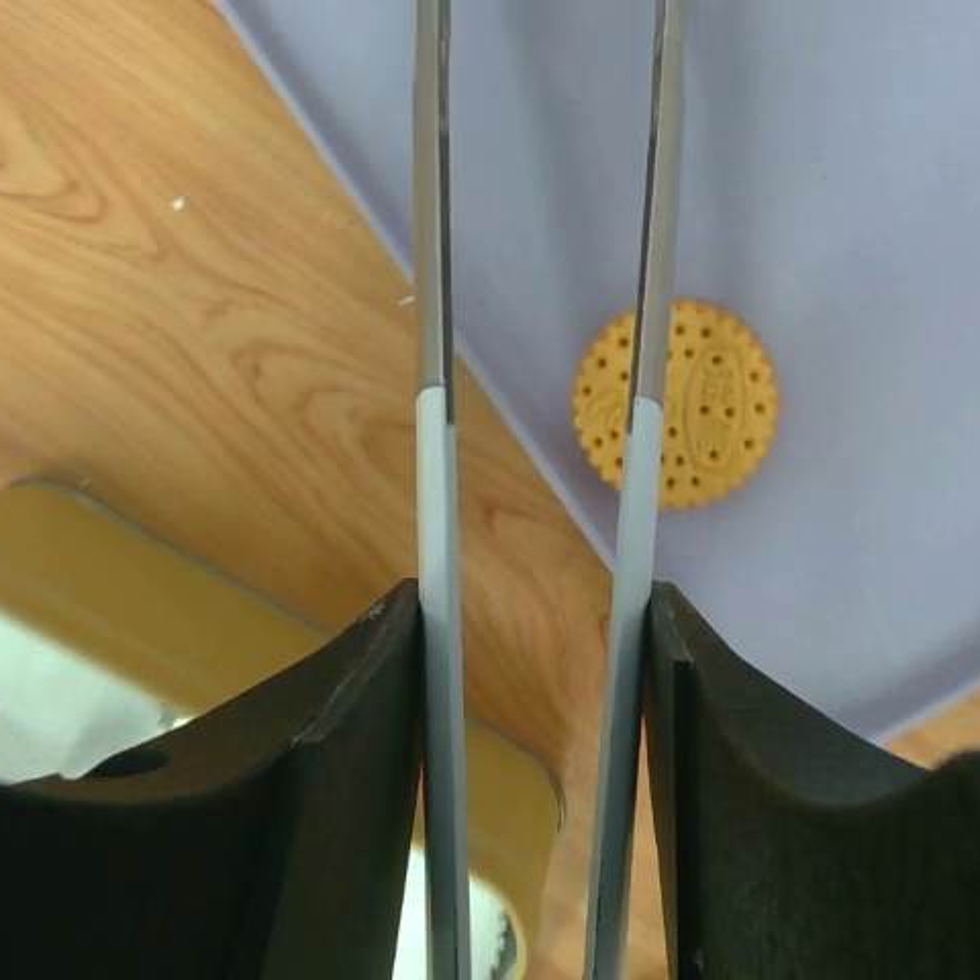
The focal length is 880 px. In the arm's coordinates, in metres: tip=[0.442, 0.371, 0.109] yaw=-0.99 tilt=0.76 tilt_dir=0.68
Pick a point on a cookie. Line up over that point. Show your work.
Cookie: at (723, 393)
Going straight down, the gripper lands at: (577, 530)
Error right in the picture ~ 0.035 m
Error up in the picture ~ 0.035 m
Picture right, in the arm's axes = (cos(yaw), sin(yaw)) = (cos(-0.99), sin(-0.99)) = (0.549, -0.836)
Picture up, in the arm's axes = (-sin(yaw), cos(yaw)) = (0.836, 0.549)
Move = error right * picture right + error up * picture up = 0.035 * (0.549, -0.836) + 0.035 * (0.836, 0.549) = (0.048, -0.010) m
Target = tip + move = (0.442, 0.371) + (0.048, -0.010) = (0.490, 0.361) m
Distance to move = sqrt(0.048**2 + (-0.010)**2) = 0.049 m
Already lined up (within 0.02 m)? 0.049 >= 0.02, so no
